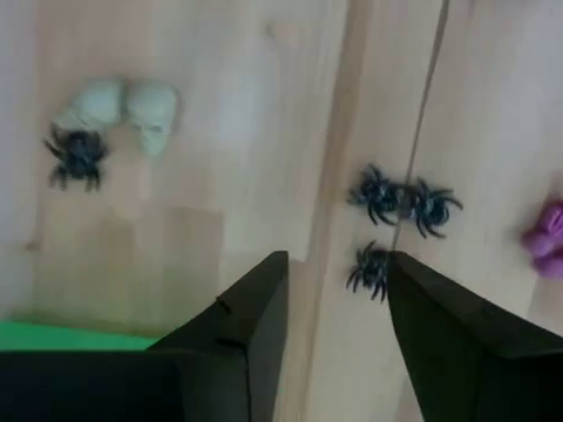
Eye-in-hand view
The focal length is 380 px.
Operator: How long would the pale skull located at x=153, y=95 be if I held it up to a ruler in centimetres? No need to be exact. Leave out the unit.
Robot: 3
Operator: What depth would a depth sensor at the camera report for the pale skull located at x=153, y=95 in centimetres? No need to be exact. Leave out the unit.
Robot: 16
